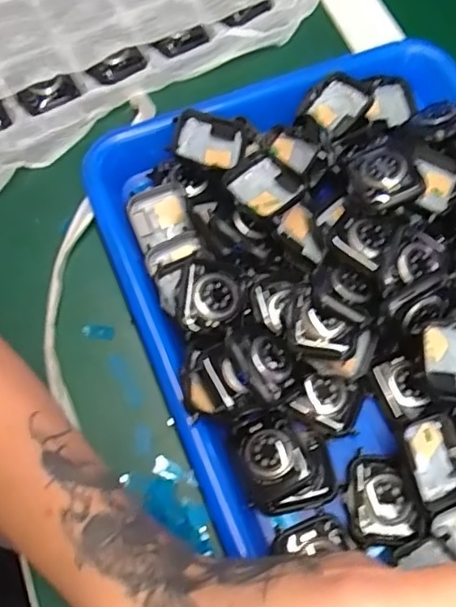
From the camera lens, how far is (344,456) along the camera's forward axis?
298 millimetres

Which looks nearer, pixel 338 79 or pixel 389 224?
pixel 389 224

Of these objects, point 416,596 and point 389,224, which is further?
point 389,224

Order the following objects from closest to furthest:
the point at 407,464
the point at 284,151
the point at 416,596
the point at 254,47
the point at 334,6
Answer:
the point at 416,596
the point at 407,464
the point at 284,151
the point at 254,47
the point at 334,6

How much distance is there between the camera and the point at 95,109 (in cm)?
38.4

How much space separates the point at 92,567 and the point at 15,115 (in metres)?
0.29

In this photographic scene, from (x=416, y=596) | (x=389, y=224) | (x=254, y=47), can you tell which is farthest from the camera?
(x=254, y=47)

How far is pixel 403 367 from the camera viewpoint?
0.31 m

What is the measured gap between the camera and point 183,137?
34.9 cm

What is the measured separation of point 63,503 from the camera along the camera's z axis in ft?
0.73

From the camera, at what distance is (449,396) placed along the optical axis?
292mm

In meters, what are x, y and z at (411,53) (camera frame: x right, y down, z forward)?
(0.120, -0.163, 0.373)

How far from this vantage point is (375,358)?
31.2 cm

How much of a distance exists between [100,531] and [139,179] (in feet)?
0.72

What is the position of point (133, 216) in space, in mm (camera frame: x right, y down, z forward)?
(-56, -52, 345)

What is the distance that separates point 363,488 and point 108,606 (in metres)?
0.14

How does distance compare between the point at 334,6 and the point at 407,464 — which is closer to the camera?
the point at 407,464

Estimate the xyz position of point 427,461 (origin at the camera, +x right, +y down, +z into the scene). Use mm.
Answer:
(102, 81, 293)

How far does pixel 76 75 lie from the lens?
389 millimetres

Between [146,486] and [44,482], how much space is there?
8.1cm

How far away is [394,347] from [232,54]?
0.23 meters

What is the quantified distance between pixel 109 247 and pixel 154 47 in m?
0.15

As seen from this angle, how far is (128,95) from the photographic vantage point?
0.39 m
